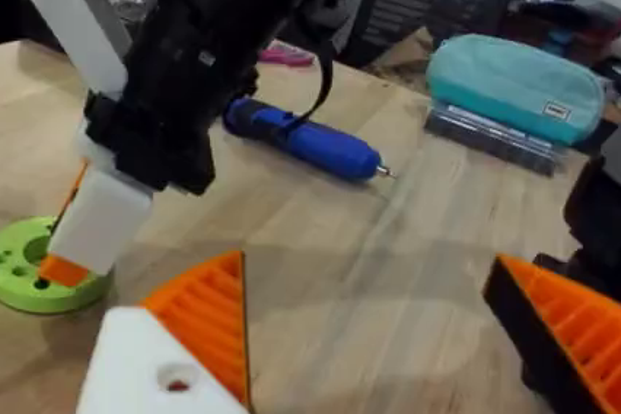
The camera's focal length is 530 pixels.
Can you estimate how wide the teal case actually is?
roughly 0.115 m
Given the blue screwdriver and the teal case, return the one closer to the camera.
Should be the blue screwdriver.
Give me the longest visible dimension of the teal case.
around 0.239 m
